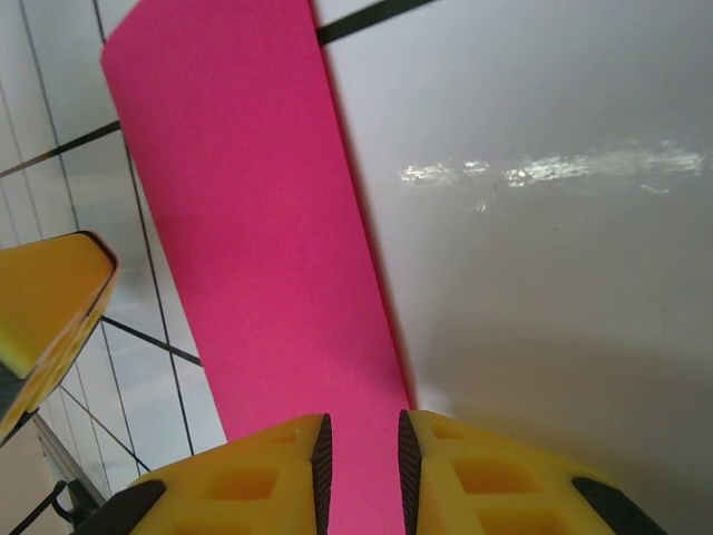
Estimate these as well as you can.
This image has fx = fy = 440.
[request] Camera view: the pink paper sheet at (x=218, y=86) left or right of the gripper?
[reply] left
[request] How far in front of the tool tip does the pink paper sheet at (x=218, y=86) sit along the gripper's axis, ignoring sideways offset (cm)? Leave out the unit.
[reply] 7.0
